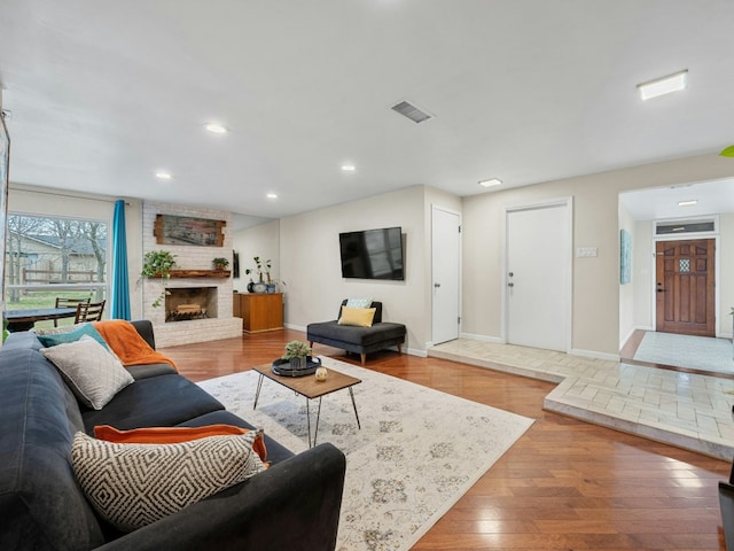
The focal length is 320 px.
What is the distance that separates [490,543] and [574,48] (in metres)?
2.64

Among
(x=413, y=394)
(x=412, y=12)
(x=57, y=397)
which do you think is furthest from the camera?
(x=413, y=394)

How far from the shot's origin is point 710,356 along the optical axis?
4422 mm

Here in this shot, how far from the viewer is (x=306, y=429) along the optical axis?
97.9 inches

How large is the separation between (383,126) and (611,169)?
3.07 metres

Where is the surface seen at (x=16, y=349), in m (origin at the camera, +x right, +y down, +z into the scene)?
(-1.93, 0.41, 1.76)

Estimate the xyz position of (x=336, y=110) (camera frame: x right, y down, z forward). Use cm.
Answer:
(-24, -131, 253)

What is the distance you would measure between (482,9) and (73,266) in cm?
634

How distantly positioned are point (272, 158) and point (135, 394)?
262 cm

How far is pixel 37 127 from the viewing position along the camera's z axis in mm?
2809

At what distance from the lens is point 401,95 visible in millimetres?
2314

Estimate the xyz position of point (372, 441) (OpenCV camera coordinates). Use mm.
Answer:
(38, 1218, 2346)

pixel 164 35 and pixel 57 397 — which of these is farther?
pixel 164 35

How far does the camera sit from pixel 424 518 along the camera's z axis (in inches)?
63.8

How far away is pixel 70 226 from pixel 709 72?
7476mm

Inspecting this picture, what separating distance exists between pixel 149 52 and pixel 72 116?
1.36 m

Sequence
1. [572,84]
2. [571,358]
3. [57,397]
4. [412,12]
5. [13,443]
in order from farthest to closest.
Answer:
1. [571,358]
2. [572,84]
3. [412,12]
4. [57,397]
5. [13,443]

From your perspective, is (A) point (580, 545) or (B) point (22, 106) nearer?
(A) point (580, 545)

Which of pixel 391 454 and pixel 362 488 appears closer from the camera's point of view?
pixel 362 488

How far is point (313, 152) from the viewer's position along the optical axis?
3.40m

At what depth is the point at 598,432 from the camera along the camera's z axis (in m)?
2.51

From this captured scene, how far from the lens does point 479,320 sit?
17.1ft

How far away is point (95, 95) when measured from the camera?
231 cm
